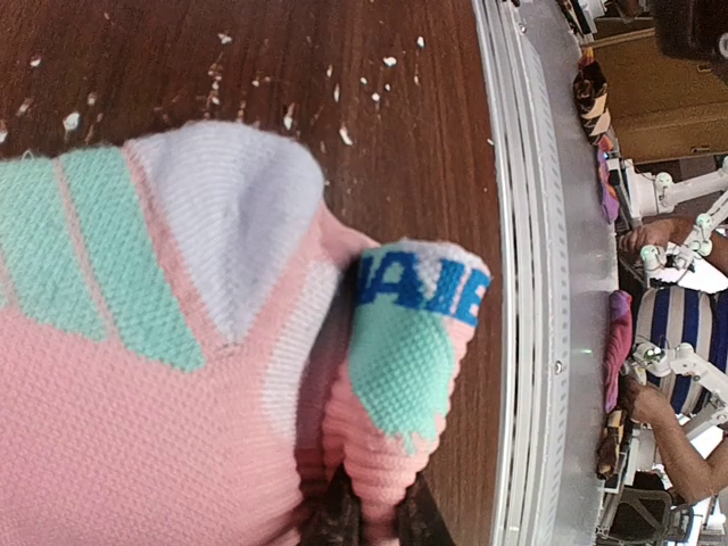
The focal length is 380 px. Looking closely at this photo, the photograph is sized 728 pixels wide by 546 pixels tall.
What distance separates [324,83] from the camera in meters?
0.10

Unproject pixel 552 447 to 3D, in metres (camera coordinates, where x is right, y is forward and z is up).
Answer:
(0.133, 0.248, -0.122)

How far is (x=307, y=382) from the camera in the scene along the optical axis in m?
0.08

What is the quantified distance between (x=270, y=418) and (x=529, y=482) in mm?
222

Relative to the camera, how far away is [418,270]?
80mm

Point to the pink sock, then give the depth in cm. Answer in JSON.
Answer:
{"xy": [171, 398], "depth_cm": 5.6}

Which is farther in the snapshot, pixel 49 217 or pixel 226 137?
pixel 226 137

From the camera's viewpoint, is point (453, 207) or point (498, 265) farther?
point (498, 265)

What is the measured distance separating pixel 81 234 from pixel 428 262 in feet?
0.22

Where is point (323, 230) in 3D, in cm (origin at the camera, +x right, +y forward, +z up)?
(-1.2, 8.9, 1.3)

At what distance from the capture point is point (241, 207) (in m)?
0.07

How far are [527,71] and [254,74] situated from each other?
0.26m

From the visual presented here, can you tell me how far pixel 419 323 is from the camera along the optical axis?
0.08 m

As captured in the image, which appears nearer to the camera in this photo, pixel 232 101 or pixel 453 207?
pixel 232 101

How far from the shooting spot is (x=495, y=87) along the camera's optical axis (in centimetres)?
20.5

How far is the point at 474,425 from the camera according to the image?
16.3 centimetres

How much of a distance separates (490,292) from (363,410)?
11.8 cm

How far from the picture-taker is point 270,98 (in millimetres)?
89
